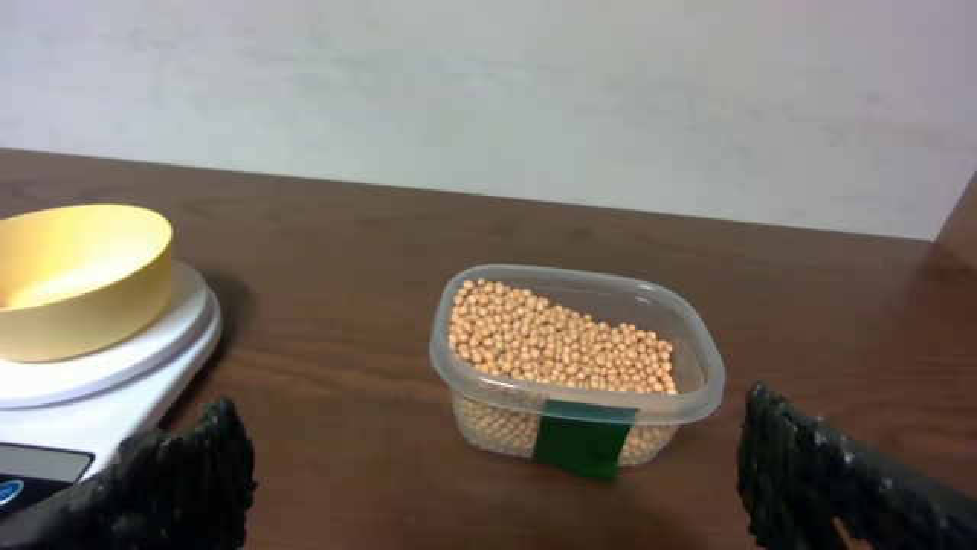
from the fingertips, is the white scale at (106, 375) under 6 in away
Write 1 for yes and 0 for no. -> 0
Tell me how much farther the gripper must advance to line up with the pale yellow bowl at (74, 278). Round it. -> 22 cm or so.
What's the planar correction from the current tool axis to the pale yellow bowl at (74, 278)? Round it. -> Go 27 cm left and 7 cm down.
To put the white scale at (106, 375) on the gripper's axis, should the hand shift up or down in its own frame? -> The gripper should go down.
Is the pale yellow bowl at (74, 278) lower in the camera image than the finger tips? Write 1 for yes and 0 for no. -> 0.
